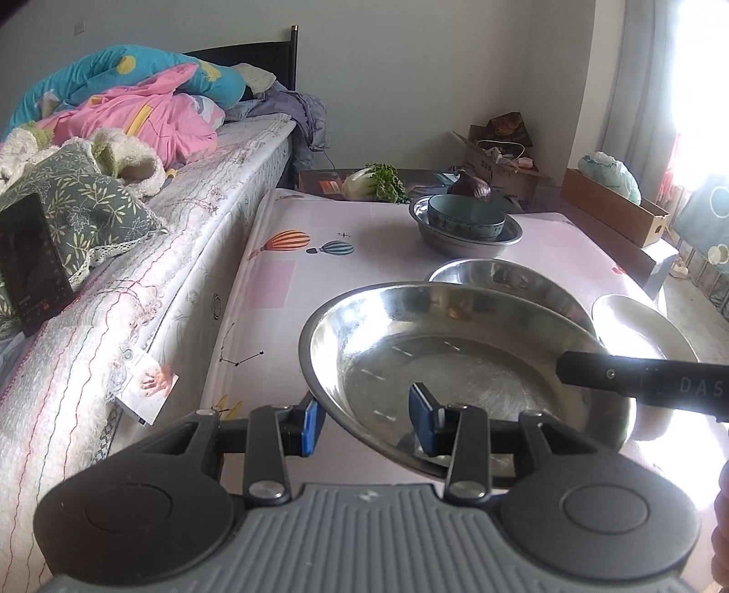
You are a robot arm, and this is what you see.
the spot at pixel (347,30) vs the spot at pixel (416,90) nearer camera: the spot at pixel (347,30)
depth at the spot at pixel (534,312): 207 millimeters
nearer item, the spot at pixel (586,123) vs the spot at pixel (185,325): the spot at pixel (185,325)
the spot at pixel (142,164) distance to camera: 445 millimeters
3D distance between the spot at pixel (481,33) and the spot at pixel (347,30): 753 millimeters
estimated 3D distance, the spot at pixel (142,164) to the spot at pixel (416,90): 1645 millimeters
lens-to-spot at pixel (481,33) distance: 1355 millimeters
